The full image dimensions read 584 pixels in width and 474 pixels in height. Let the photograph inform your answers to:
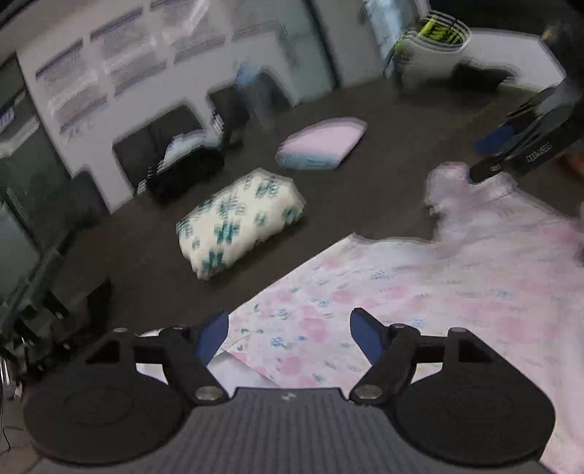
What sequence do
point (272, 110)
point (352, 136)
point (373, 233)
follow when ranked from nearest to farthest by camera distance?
point (373, 233)
point (352, 136)
point (272, 110)

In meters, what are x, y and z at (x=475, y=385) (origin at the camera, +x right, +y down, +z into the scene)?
(0.047, 0.035, 0.051)

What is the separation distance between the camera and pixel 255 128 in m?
0.888

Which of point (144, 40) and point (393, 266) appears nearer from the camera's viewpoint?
point (393, 266)

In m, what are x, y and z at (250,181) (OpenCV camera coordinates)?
(-0.059, -0.098, 0.399)

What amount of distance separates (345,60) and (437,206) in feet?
11.647

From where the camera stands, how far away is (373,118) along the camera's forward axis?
0.607m

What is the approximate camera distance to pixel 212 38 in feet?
7.104

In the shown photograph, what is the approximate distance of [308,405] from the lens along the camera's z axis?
0.054 metres

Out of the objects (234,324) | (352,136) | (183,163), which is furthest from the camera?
(183,163)

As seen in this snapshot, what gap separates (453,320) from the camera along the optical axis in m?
0.187

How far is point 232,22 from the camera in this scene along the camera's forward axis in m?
2.149

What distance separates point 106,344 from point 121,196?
2985mm

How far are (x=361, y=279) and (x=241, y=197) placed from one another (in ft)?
0.678

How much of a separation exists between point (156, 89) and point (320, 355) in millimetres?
2916

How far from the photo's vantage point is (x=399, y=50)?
0.781m

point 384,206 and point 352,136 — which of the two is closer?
point 384,206

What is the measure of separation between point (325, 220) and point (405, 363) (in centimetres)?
29.1

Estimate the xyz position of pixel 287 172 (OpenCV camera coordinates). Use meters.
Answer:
(-0.006, -0.141, 0.503)

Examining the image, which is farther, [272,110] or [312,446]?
[272,110]

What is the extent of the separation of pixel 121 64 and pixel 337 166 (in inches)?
109.92

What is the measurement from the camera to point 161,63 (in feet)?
6.752

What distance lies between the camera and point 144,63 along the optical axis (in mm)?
1967
